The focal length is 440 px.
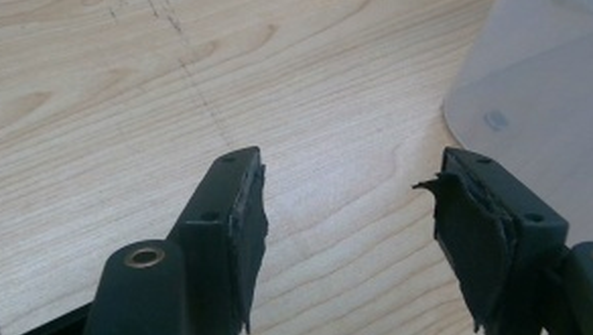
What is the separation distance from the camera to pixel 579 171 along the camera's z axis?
0.161m

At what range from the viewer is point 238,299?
0.082 m

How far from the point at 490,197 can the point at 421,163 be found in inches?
4.78

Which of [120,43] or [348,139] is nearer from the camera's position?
[348,139]

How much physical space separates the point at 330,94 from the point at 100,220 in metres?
0.120

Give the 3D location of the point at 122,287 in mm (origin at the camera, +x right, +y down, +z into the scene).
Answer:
(-26, 18, 68)

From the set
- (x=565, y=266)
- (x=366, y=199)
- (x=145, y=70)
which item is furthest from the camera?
(x=145, y=70)

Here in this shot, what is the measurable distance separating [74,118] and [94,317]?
0.165 meters

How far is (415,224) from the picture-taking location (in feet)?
0.617

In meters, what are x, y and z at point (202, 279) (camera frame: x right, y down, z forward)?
(-0.017, 0.020, 0.080)

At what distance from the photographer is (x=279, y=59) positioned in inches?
9.19

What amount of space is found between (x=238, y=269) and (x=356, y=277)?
0.333ft

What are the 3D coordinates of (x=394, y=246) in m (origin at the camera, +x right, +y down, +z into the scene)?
(0.041, 0.033, 0.182)

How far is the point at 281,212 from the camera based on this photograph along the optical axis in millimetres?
187

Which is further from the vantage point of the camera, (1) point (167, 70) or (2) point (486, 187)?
(1) point (167, 70)

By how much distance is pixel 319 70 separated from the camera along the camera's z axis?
232mm

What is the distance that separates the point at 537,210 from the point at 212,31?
0.660 ft

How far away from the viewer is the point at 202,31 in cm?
24.0

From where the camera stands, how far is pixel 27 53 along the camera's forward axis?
22.3 cm

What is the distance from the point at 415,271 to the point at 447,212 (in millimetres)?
82

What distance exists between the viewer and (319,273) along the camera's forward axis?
0.569 feet

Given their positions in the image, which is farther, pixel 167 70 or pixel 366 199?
pixel 167 70

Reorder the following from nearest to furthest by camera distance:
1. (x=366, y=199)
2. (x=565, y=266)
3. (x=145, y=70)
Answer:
(x=565, y=266) → (x=366, y=199) → (x=145, y=70)
